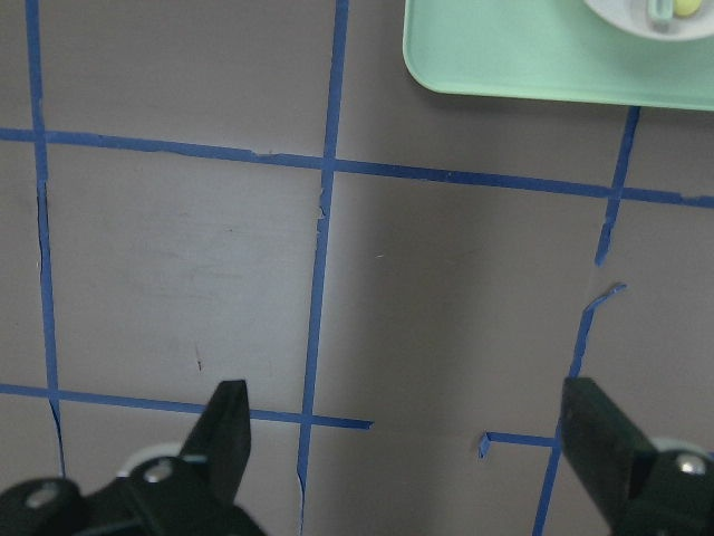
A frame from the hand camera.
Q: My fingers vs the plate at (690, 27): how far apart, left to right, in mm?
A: Approximately 226 mm to the right.
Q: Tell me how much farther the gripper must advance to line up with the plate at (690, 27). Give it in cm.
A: Around 27.6 cm forward.
